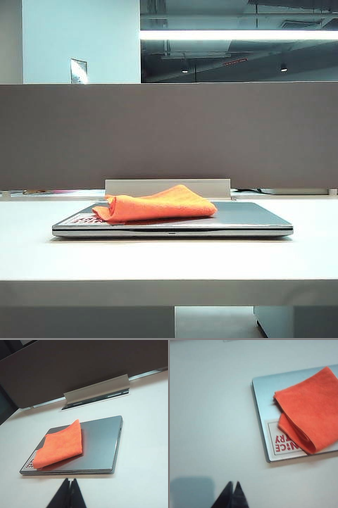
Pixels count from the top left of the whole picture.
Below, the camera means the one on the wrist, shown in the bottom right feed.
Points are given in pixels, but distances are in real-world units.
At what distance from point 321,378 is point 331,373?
0.080 ft

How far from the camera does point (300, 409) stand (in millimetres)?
370

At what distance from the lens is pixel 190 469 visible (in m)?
0.347

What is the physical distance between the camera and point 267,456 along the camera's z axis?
1.180ft

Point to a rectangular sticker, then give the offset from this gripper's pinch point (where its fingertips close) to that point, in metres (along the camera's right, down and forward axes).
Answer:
[283, 441], offset (0.077, 0.001, 0.258)

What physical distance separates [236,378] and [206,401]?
0.109 meters

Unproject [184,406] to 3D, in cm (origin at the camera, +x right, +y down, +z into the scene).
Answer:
(-18.5, -4.5, 41.8)

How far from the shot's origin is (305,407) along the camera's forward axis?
37.2 centimetres

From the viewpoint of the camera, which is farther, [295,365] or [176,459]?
[295,365]

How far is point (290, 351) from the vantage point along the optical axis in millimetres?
502

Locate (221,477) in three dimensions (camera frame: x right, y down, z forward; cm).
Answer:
(-7.0, 11.5, 34.0)

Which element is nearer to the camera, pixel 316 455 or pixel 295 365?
pixel 316 455

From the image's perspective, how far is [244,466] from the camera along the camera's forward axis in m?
0.349

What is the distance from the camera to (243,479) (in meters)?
0.337

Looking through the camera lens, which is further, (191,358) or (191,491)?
(191,358)

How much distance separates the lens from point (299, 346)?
1.676 feet

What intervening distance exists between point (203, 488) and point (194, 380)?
0.971 ft

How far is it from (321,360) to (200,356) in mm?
373
